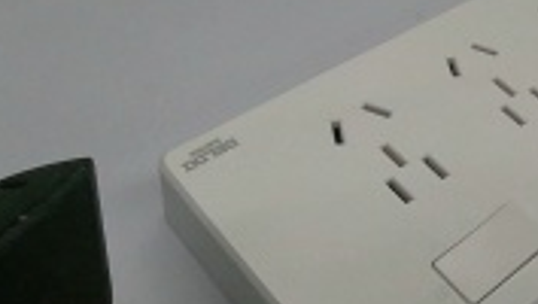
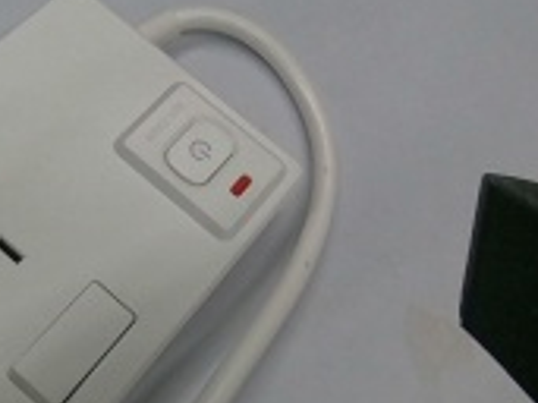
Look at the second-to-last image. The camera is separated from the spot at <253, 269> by 15 centimeters.
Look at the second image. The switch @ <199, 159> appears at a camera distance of 17 centimeters.
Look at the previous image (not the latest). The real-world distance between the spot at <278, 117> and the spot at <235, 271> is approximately 4 centimeters.
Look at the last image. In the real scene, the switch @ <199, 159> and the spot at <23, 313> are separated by 6 centimeters, point to point.
